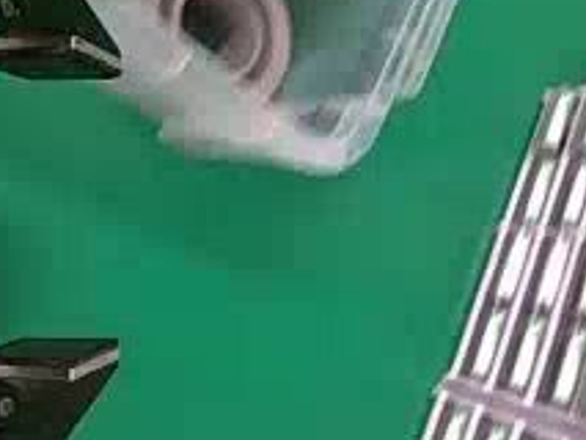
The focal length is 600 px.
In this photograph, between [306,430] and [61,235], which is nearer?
[61,235]

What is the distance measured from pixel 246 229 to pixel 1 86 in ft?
0.557

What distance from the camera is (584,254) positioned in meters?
0.501

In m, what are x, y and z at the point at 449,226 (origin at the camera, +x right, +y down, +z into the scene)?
(0.148, 0.007, 0.548)

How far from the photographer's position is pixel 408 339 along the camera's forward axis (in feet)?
1.735

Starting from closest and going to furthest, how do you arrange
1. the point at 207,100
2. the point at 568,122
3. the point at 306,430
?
the point at 207,100 < the point at 306,430 < the point at 568,122

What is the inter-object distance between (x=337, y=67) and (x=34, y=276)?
0.678 ft

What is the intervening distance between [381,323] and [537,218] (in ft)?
0.629

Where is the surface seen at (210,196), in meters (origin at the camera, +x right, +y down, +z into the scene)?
(-0.053, -0.016, 0.407)

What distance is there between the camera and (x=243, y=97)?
0.848 feet

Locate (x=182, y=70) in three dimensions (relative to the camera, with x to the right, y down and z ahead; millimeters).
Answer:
(-43, -60, 242)

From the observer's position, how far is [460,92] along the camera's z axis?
54.6 centimetres

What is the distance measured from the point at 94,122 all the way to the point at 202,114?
0.274 ft

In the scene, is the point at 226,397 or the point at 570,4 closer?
the point at 226,397

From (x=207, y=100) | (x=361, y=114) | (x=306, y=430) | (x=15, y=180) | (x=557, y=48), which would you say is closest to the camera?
(x=207, y=100)

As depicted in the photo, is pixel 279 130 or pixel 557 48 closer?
pixel 279 130

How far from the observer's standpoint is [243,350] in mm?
432

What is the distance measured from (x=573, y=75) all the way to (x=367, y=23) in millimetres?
420

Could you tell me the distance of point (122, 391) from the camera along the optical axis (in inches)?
15.16

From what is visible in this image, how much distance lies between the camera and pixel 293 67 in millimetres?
386

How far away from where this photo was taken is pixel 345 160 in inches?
11.50

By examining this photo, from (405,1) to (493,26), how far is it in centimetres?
29.1

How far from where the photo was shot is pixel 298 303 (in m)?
0.456
